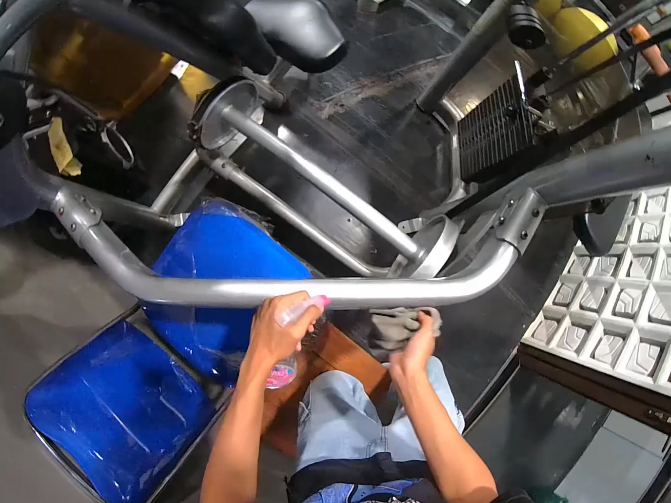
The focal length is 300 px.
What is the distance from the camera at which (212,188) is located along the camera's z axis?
1.114m

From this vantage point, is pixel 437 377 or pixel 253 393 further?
pixel 437 377

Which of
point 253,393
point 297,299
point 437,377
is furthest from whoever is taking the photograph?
point 437,377

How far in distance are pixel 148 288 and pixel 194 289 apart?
10.6 cm

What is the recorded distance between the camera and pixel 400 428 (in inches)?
20.52

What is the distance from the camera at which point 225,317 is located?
638 mm

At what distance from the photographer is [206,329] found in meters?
0.657

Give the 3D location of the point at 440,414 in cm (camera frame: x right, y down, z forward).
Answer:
(14.9, 23.2, 36.3)

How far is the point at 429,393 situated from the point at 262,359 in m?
0.240

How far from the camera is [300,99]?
1.143 meters

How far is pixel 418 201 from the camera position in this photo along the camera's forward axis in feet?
3.892

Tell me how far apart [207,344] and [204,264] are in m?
0.198

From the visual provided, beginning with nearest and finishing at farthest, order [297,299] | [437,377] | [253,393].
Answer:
[253,393] → [297,299] → [437,377]

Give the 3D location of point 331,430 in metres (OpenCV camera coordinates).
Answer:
(-0.012, 0.360, 0.529)

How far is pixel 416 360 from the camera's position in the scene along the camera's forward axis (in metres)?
0.412

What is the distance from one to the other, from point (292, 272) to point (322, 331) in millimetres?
228

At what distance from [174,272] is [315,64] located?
78.7 cm

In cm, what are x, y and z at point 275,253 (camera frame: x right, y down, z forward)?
(-14.2, 0.3, 70.6)

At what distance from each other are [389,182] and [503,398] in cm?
129.6

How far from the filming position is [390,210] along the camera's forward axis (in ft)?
3.841

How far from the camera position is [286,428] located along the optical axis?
2.646 feet
